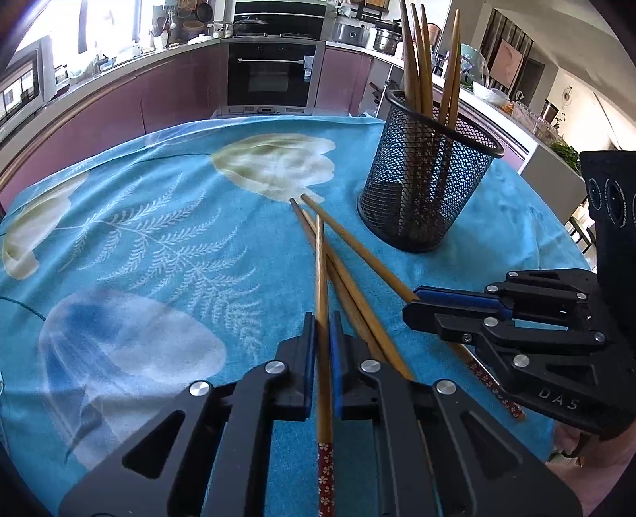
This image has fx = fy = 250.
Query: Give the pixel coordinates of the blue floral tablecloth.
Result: x=139, y=239
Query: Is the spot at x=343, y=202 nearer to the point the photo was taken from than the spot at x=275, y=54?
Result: Yes.
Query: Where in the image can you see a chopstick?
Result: x=321, y=286
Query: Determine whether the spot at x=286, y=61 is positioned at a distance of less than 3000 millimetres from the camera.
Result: Yes.
